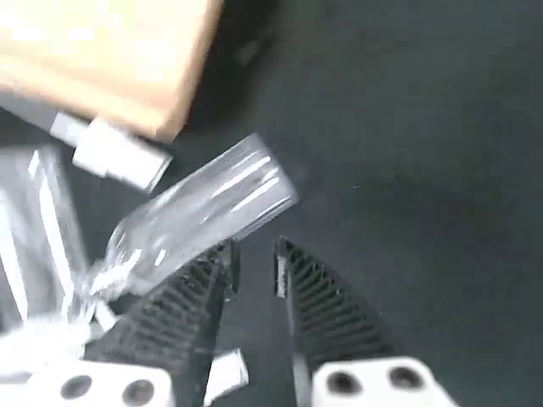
[request] Using depth, how far is the spot at [411, 303] from the spot at [515, 370]? [cm] No need to be exact. Leave out the unit.
[reply] 9
[request] What is the true 3D distance from the spot at [271, 104] to the spot at [266, 281]? [cm] No need to be exact. Leave out the unit.
[reply] 10
[request] Give the depth of the spot at [271, 104] relative to the camera. [cm] No need to be exact. Leave out the unit.
[reply] 21
[request] Distance of the spot at [443, 304] from the lens? [cm] No need to be exact. Leave out the unit.
[reply] 23
[request] What is the distance between the camera and the spot at [494, 25]? [cm] No need to be exact. Leave out the unit.
[reply] 22
